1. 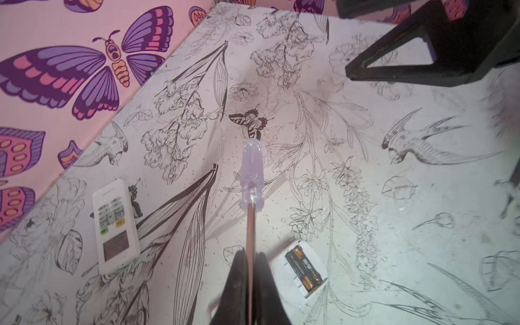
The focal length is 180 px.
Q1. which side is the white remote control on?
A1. Left

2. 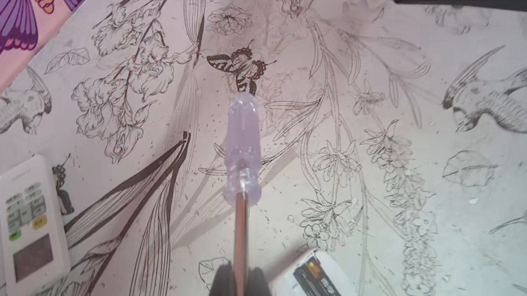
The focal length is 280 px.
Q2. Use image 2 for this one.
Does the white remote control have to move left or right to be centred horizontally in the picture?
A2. Right

